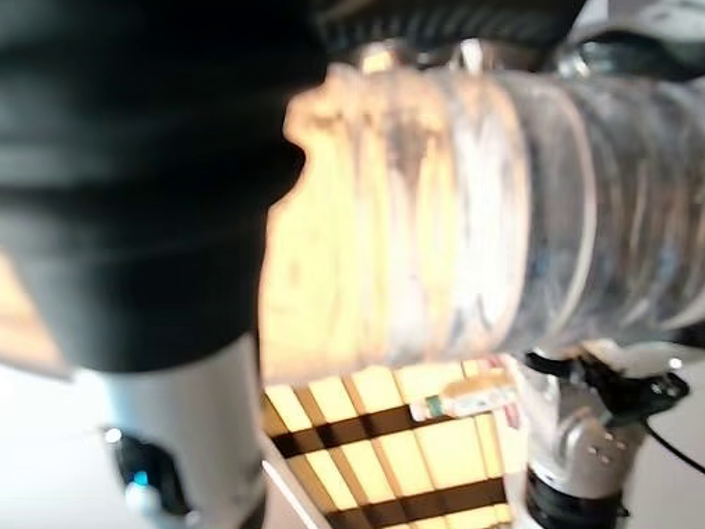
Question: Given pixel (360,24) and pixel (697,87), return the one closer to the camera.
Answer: pixel (360,24)

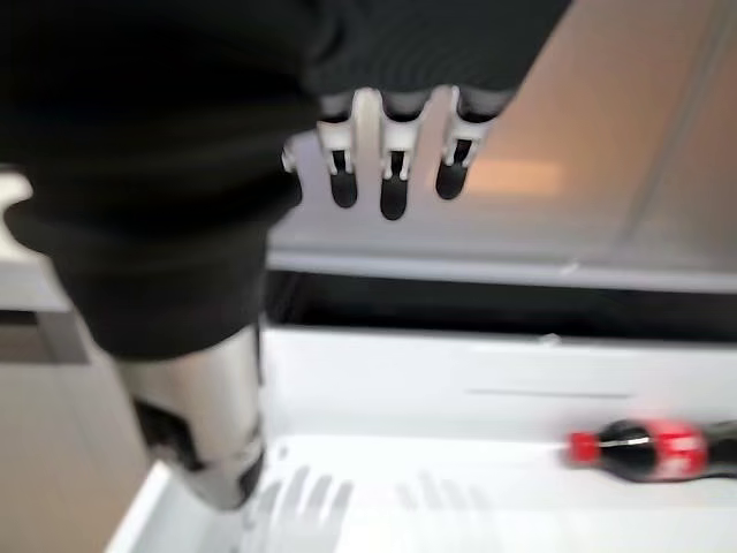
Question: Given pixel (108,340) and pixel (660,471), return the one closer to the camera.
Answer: pixel (108,340)

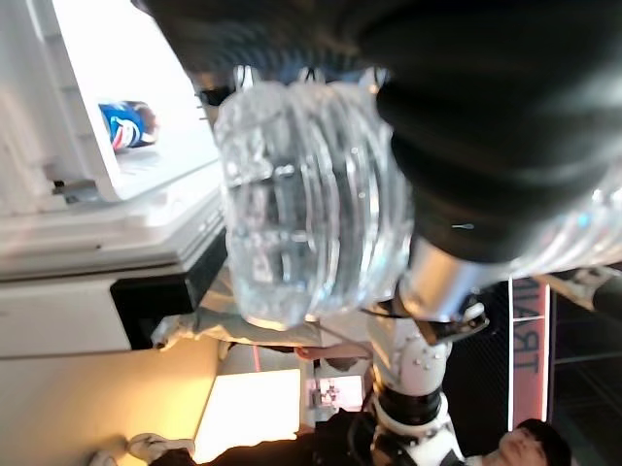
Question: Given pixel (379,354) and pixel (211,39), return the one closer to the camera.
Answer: pixel (211,39)

